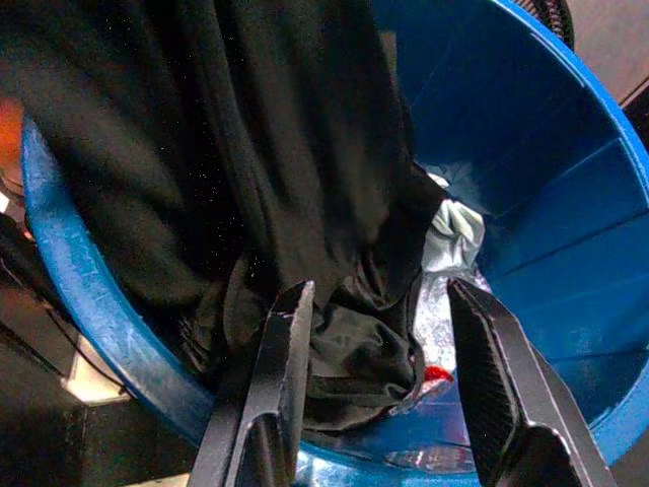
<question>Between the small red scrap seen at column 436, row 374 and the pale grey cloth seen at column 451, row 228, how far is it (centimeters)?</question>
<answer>It's about 12.6 cm.</answer>
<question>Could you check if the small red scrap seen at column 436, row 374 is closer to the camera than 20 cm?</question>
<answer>Nope</answer>
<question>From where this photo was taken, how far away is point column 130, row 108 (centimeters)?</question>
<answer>The camera is 11.7 cm from point column 130, row 108.</answer>
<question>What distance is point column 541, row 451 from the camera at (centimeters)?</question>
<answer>Roughly 6.6 cm.</answer>
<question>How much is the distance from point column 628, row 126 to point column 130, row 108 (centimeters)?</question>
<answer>It's about 29.3 cm.</answer>
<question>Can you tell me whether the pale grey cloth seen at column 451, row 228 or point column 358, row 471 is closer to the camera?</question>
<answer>Point column 358, row 471.</answer>
